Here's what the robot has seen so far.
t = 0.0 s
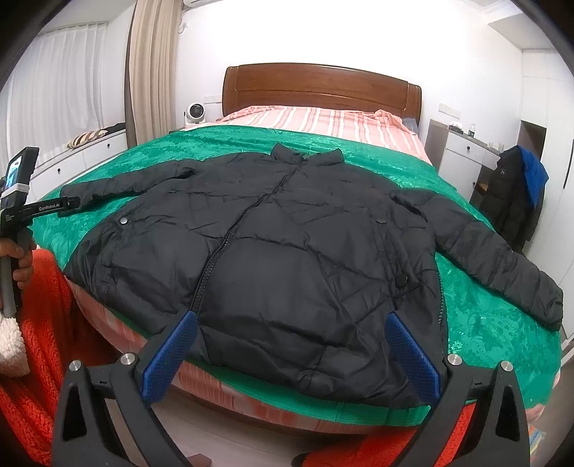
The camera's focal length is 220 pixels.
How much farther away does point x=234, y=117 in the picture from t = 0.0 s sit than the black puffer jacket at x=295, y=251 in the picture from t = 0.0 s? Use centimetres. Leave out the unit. 155
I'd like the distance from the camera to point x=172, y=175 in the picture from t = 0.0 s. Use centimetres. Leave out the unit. 45
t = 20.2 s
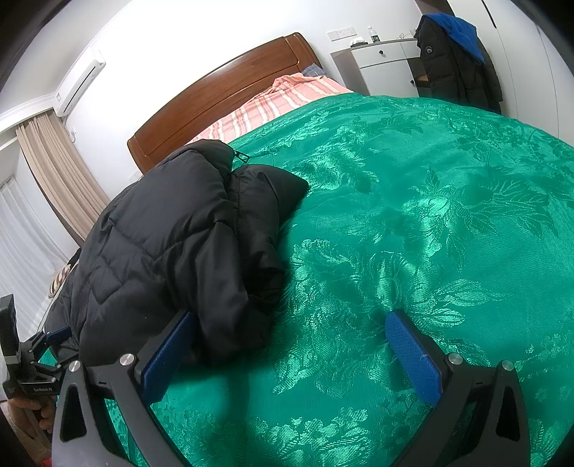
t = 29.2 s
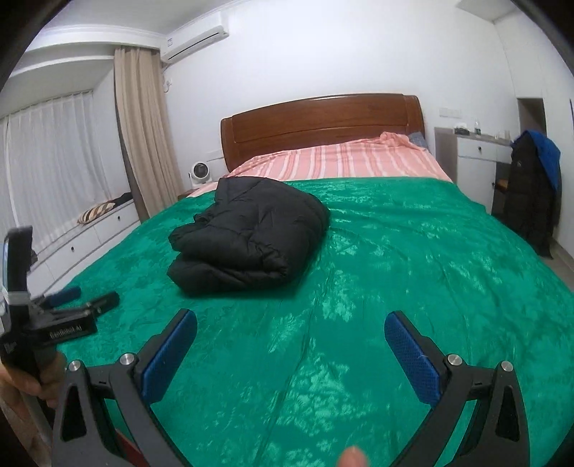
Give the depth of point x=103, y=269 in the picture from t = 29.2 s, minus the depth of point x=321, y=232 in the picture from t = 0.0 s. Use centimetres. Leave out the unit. 35
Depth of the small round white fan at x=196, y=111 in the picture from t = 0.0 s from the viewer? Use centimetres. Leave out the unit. 194
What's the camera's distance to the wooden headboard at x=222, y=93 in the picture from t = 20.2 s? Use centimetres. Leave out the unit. 144
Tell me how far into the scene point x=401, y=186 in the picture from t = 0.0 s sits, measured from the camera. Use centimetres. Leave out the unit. 56
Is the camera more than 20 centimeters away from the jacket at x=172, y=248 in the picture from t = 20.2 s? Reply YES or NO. NO
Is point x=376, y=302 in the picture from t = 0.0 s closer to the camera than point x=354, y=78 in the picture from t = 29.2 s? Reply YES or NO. YES
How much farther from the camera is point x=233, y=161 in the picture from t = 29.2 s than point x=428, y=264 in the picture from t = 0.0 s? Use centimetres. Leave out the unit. 181
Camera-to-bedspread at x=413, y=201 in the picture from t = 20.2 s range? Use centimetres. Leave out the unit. 14
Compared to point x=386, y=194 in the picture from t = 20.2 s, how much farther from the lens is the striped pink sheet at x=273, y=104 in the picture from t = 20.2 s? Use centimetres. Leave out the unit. 114
